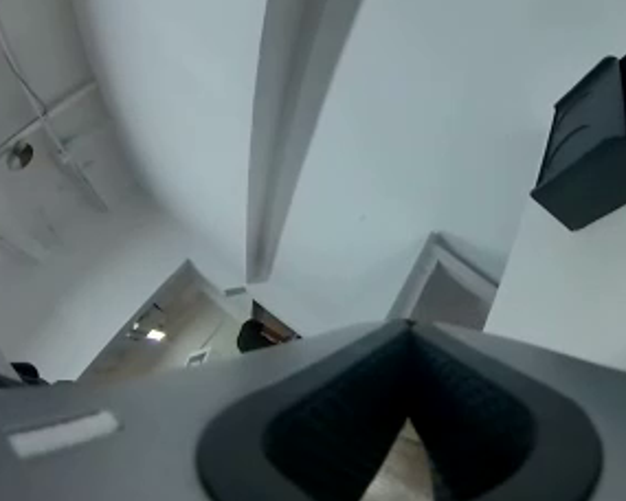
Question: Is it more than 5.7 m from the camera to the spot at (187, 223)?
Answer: no

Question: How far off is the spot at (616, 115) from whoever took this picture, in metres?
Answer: roughly 0.227 m

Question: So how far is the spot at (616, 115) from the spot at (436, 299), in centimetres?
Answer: roughly 101.4 cm

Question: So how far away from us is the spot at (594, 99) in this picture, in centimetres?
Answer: roughly 28.8 cm

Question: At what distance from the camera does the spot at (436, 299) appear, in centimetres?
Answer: roughly 117.9 cm

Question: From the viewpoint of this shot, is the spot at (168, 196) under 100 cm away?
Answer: no

